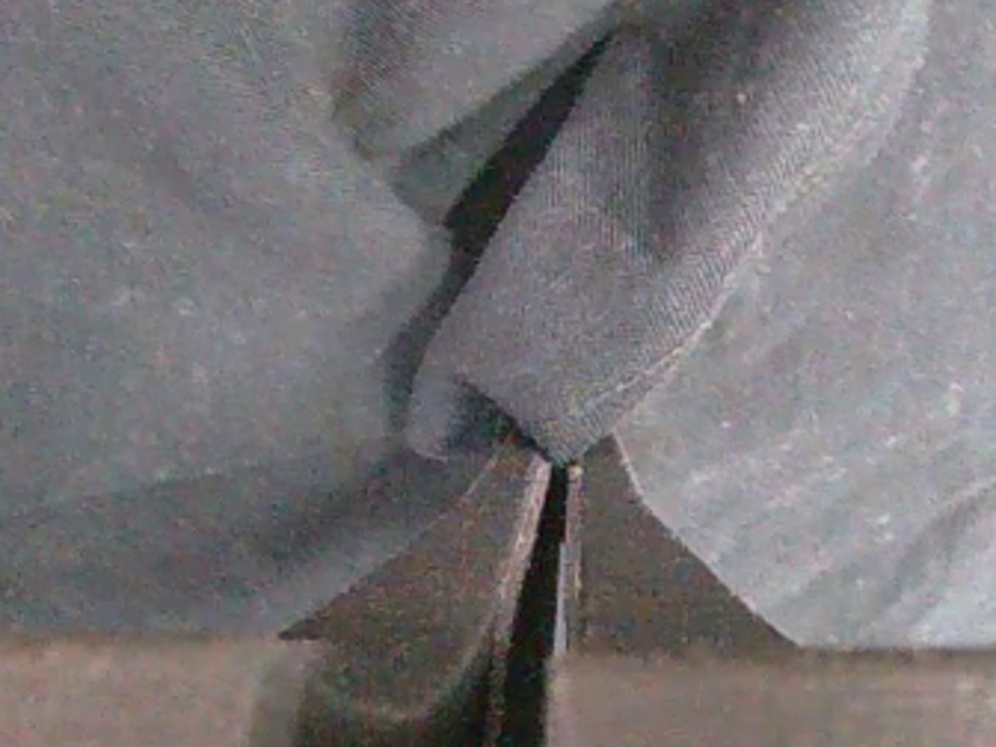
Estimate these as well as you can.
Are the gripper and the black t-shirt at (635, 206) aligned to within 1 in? no
